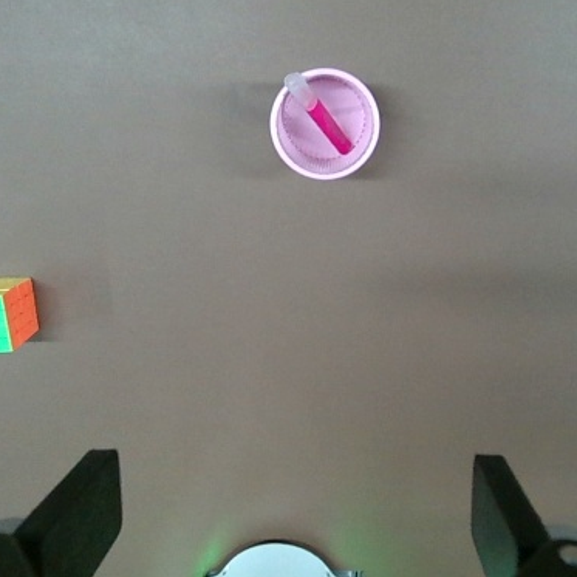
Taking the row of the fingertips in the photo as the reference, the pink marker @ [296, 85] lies above it.
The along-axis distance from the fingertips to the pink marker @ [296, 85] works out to 326 mm.
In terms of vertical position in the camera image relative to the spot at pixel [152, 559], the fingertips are further up.
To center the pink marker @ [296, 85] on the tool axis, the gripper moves 20 mm to the left and 175 mm up.
